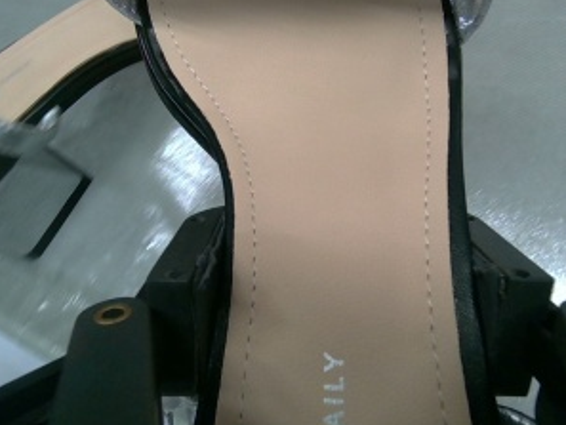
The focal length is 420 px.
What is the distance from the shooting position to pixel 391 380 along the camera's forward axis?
0.066 metres

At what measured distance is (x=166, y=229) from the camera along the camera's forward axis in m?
0.395

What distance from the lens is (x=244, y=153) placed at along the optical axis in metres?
0.077

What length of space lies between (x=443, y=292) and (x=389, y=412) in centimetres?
2.1

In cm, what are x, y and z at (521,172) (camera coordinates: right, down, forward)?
(18.1, -3.0, 30.9)

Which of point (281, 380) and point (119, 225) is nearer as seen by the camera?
point (281, 380)

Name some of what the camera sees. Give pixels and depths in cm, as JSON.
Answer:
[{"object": "sandal", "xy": [338, 222], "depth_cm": 7.2}]

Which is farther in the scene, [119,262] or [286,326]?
[119,262]

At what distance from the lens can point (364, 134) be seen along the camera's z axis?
0.252ft

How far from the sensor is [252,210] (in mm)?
74

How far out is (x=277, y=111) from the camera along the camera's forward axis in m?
0.079

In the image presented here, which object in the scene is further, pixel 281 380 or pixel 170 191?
pixel 170 191

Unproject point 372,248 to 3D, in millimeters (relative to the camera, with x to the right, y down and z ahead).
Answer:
(15, 6, 70)

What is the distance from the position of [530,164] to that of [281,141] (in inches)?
11.79

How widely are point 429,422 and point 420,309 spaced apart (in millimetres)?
18

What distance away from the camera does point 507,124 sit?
12.67 inches

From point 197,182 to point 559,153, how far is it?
1.001 feet

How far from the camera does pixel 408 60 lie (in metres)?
0.079
